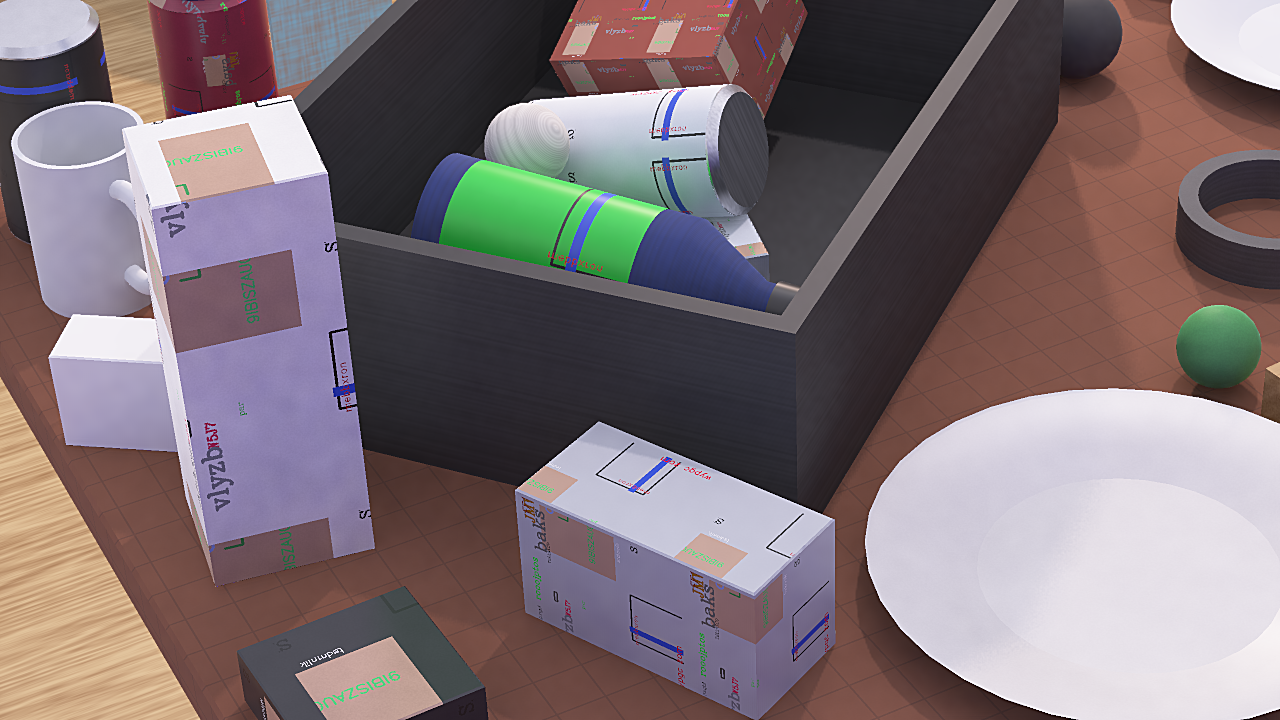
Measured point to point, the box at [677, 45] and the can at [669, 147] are 0.08 m apart.
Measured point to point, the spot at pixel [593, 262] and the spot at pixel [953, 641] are 0.27 m apart.
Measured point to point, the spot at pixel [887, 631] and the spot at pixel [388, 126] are 0.41 m apart.
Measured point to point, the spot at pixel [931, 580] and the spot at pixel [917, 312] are 0.18 m apart.
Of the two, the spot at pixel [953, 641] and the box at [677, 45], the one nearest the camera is the spot at pixel [953, 641].
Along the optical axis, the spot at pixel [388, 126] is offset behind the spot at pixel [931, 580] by 0.22 m.
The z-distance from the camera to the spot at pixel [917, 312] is 1.34 m.
